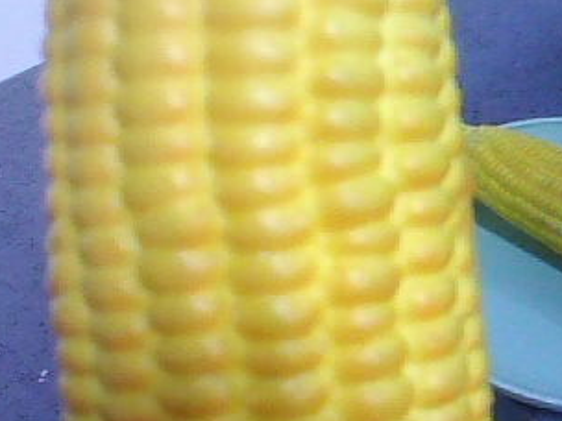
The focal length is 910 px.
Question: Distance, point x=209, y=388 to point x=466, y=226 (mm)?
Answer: About 35 millimetres.

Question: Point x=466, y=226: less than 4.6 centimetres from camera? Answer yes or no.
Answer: no

